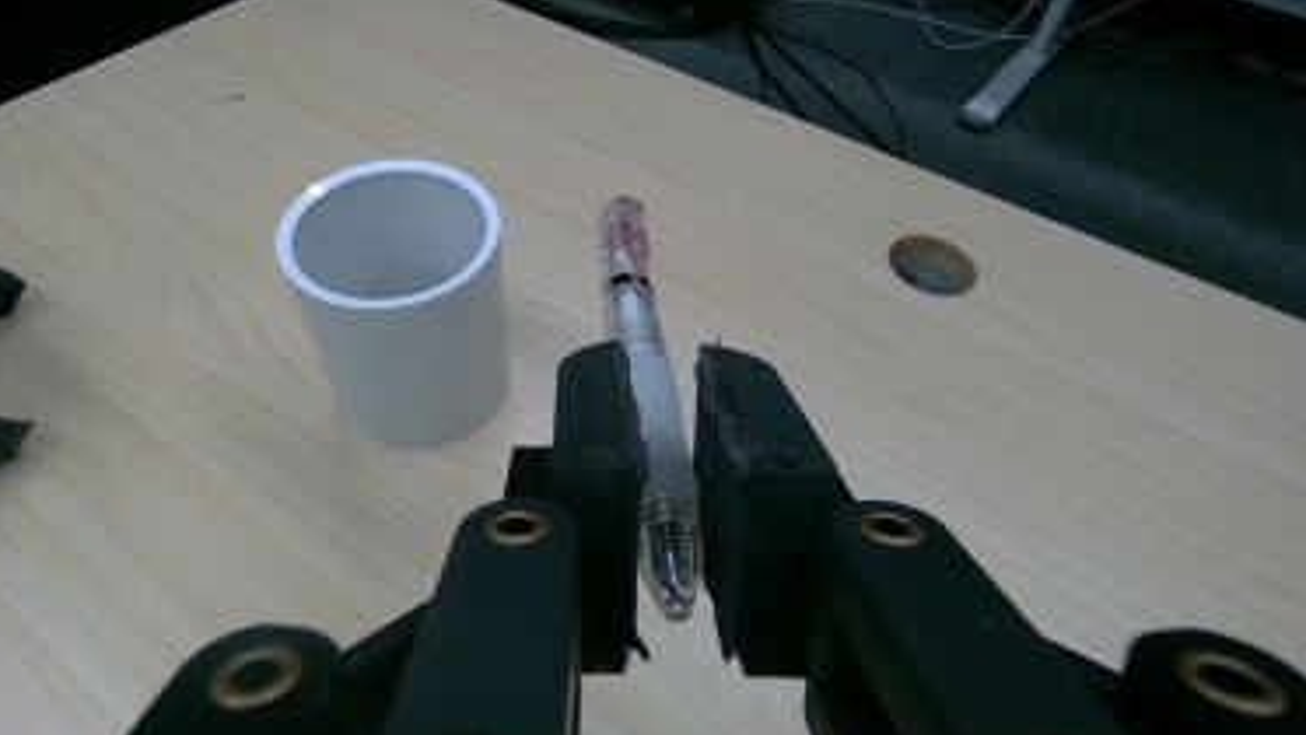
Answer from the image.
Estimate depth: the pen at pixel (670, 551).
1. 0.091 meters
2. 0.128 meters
1.
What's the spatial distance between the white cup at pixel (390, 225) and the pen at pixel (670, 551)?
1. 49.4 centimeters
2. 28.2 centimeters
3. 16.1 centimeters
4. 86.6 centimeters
2.
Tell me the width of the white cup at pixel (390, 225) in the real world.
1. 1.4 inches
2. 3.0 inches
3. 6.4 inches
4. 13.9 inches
2.
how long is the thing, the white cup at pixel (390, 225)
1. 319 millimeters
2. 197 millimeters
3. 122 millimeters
3.
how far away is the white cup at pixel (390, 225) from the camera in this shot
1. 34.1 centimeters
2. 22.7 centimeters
1.
